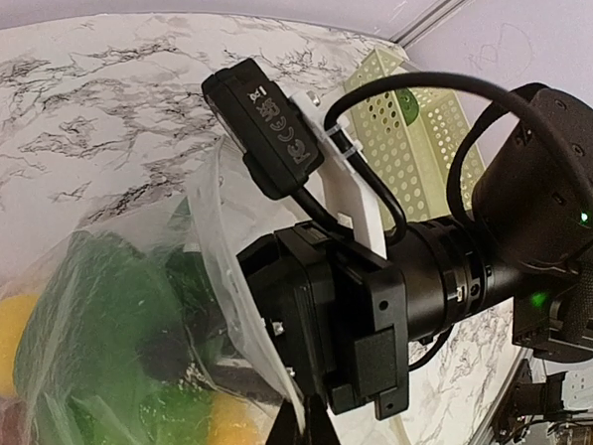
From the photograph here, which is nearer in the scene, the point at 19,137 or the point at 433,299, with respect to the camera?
the point at 433,299

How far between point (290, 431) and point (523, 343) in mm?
152

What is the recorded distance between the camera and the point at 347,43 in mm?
525

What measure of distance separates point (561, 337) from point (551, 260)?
0.06m

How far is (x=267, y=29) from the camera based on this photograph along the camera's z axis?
1.380 ft

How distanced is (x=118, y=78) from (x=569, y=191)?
1.159ft

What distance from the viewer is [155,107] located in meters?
0.29

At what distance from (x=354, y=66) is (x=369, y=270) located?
48.4 cm

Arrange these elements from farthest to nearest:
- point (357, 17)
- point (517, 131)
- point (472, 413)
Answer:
point (357, 17) → point (472, 413) → point (517, 131)

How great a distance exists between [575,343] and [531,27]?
2.129 ft

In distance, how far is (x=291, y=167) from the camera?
11.9cm

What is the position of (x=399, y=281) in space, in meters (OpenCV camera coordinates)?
(0.032, 0.018, 0.101)

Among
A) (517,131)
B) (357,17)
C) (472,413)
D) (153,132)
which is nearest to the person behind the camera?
(517,131)

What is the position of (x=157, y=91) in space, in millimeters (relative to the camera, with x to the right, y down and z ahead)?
(-139, -131, 299)

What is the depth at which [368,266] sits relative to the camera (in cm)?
11.3

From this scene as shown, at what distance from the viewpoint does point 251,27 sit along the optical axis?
1.328ft

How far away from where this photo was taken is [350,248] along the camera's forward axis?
12.8 centimetres

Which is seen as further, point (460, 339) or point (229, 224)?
point (460, 339)

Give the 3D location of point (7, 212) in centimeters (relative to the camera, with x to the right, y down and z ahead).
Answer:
(-22.3, -1.0, 19.3)

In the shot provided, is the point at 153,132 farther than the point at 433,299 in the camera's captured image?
Yes

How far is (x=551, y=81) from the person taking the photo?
0.48 m

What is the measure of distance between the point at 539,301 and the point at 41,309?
1.044 ft

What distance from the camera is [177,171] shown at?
0.29m
